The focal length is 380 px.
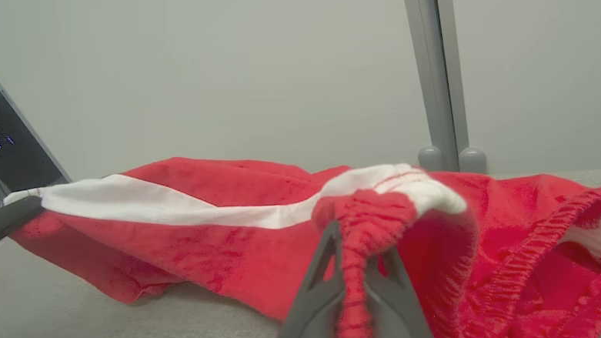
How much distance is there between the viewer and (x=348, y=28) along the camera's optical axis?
0.545 metres

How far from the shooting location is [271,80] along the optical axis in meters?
0.649

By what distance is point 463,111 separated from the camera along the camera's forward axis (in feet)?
1.708

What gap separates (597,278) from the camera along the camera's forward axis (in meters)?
0.143

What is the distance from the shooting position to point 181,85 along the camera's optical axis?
745 mm

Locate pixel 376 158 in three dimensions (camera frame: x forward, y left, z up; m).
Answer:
(0.635, -0.129, 0.017)

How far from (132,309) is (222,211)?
110mm

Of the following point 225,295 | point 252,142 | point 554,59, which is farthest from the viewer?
point 252,142

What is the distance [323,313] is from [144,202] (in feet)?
0.593

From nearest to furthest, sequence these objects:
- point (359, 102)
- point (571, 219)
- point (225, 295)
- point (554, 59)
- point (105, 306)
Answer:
point (571, 219) < point (225, 295) < point (105, 306) < point (554, 59) < point (359, 102)

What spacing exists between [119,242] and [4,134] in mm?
2120

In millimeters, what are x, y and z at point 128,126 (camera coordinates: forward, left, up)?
(878, 372, 90)

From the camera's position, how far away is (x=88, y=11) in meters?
0.744

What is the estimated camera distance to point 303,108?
650 millimetres

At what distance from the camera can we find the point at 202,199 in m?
0.223

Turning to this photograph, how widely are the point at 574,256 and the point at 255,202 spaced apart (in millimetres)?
162

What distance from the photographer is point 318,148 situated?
0.683m

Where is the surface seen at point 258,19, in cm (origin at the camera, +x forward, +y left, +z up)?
(60.0, 6.2, 22.5)

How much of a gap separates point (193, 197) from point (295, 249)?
0.236 ft

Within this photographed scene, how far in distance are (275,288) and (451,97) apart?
0.431 m

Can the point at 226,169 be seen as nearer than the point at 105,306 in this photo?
Yes

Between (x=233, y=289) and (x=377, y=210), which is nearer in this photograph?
(x=377, y=210)

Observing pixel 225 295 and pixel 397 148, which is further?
pixel 397 148
